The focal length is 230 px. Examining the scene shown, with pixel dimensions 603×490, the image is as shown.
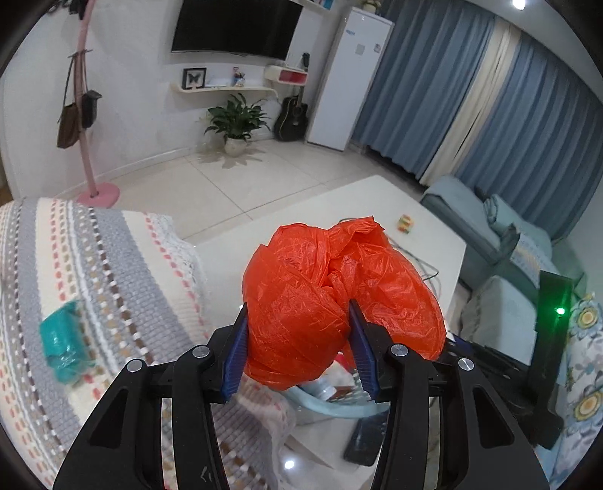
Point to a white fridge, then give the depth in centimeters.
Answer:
(347, 76), 181.0 centimeters

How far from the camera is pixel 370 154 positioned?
2.607 metres

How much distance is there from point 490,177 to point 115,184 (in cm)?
327.2

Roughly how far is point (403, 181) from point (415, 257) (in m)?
1.890

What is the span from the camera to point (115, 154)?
1.156 metres

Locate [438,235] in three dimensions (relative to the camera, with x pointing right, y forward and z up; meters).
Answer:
(0.684, 1.011, 0.070)

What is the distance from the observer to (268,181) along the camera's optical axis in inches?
65.48

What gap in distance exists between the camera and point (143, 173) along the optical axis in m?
1.375

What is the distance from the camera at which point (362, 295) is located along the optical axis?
0.393 ft

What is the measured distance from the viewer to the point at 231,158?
176.4 cm

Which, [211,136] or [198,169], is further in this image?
[211,136]

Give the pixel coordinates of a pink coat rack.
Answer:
(85, 156)

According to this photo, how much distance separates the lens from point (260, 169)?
1.753 metres

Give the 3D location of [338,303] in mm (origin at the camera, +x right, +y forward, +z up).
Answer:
(18, 112, -27)

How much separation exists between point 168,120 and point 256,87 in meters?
0.803

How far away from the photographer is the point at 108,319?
0.119 meters

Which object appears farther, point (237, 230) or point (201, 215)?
point (201, 215)

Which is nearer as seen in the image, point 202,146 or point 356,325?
point 356,325

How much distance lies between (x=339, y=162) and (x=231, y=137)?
3.723 ft
